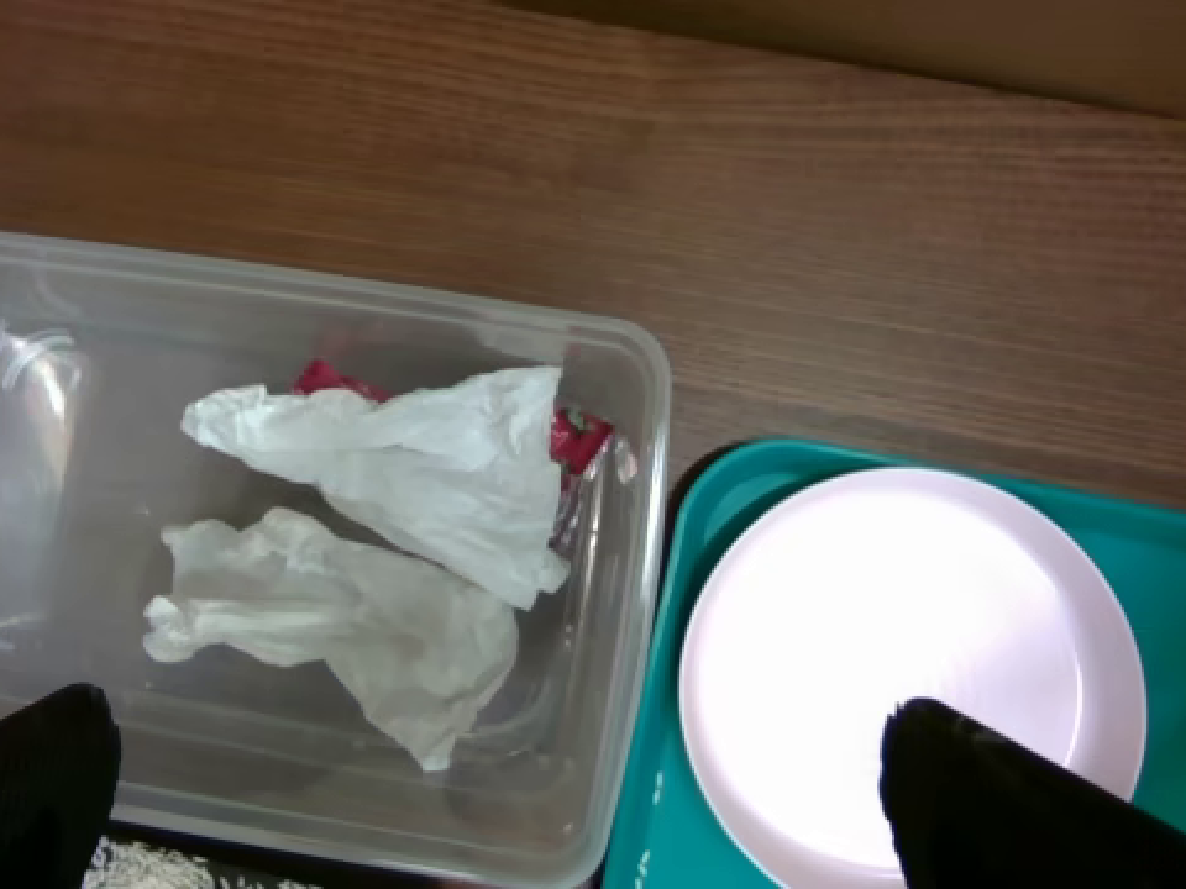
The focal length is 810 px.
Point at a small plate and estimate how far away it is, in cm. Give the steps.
Position in the image: (900, 591)
Edge pixels: (691, 750), (1110, 587)
Size in the image = sqrt((1110 - 691)^2 + (750 - 587)^2) = 450 px
Actual size: about 18.4 cm
Depth = focal length * actual size / size in the image = 810 * 18.4 / 450 = 33.1 cm
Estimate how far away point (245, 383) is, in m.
0.371
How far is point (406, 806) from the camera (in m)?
0.338
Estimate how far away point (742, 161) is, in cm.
37.3
